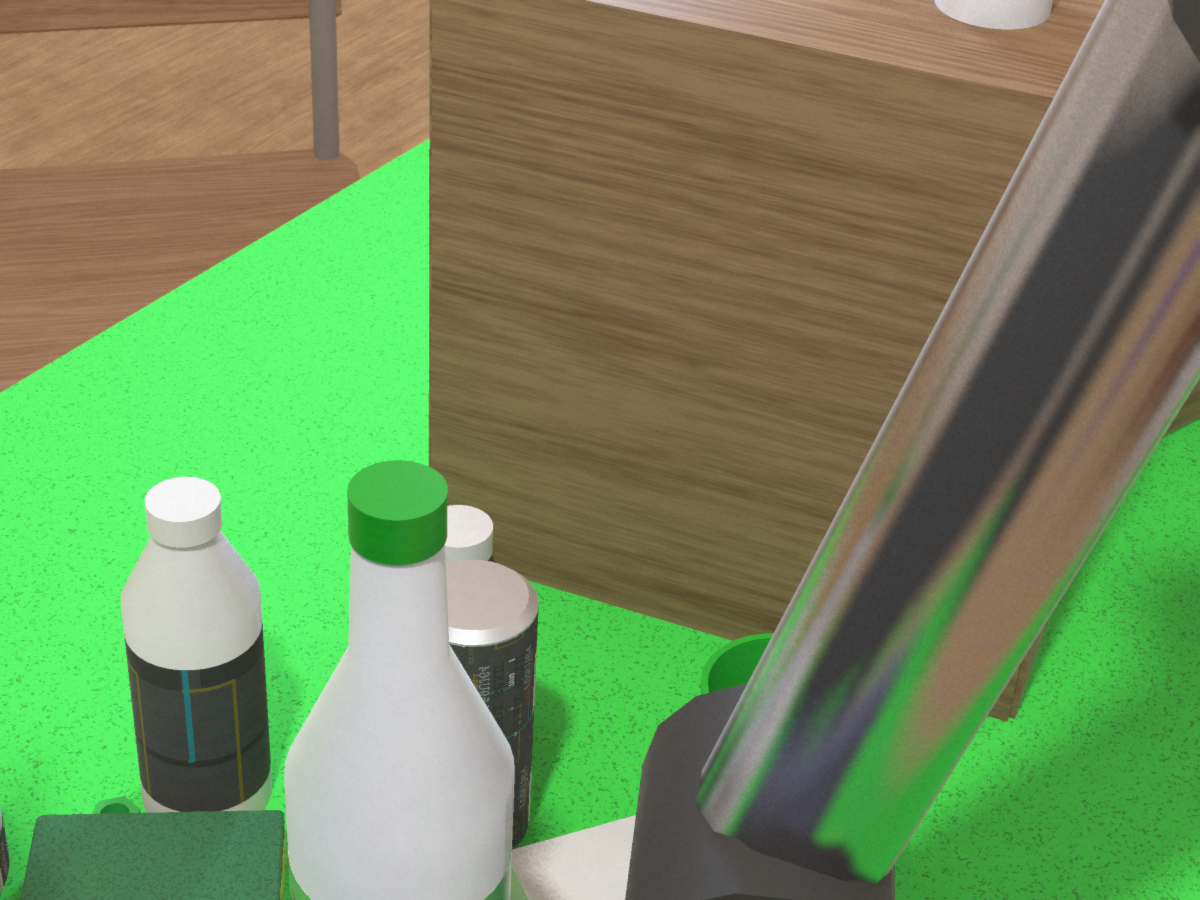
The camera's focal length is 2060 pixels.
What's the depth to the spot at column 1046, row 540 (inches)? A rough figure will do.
approx. 22 in
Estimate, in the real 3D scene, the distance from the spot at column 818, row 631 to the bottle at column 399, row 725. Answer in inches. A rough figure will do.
approx. 5 in
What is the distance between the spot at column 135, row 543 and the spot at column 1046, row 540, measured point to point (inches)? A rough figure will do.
approx. 25 in
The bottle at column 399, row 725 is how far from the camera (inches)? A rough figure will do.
approx. 25 in
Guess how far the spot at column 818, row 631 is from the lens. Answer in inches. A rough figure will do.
approx. 24 in
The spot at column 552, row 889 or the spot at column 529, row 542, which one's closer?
the spot at column 552, row 889
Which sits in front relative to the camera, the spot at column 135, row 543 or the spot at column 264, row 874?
the spot at column 264, row 874
